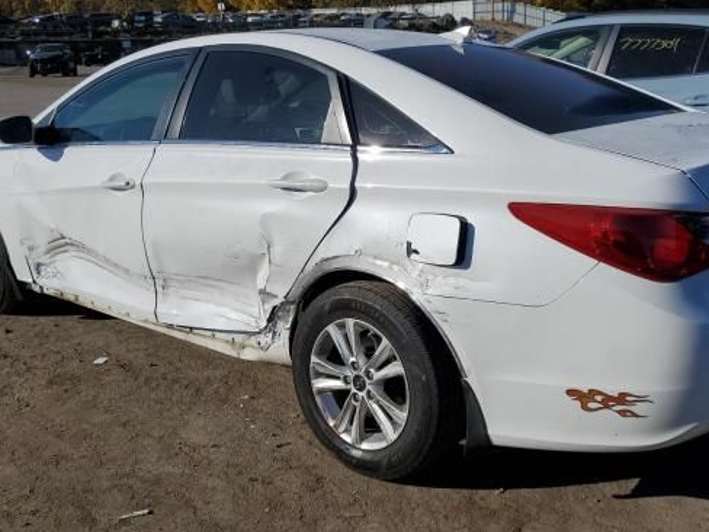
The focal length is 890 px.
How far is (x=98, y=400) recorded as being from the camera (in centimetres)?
411

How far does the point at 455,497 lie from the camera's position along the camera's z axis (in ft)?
10.5

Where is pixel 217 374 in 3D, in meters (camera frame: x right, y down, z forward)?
(-0.67, 0.53, 4.37)

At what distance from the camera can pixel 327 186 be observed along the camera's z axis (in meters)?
3.30

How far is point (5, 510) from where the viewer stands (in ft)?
10.5

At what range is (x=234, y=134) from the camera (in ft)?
12.4

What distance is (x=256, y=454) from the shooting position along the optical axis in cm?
358

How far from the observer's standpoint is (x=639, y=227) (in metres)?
2.61

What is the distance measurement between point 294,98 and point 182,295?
1.02 m

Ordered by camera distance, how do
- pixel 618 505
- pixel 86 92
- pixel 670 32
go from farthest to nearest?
pixel 670 32 → pixel 86 92 → pixel 618 505

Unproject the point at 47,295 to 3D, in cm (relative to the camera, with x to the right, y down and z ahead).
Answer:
(-174, 17, 509)

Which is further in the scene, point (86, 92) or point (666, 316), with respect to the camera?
point (86, 92)

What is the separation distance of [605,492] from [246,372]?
1.89 m

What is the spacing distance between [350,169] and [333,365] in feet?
2.43

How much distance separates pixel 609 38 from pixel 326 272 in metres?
4.42

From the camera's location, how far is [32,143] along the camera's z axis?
4761 millimetres

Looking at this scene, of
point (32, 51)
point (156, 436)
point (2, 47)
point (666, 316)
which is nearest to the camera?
point (666, 316)

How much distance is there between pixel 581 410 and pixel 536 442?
0.21 meters

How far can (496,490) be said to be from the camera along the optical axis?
3.23m

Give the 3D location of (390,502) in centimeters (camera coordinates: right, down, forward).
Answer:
(13, 84, 319)

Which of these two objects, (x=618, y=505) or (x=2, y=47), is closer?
(x=618, y=505)

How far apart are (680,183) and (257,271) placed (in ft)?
5.50

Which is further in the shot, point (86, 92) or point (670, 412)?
point (86, 92)
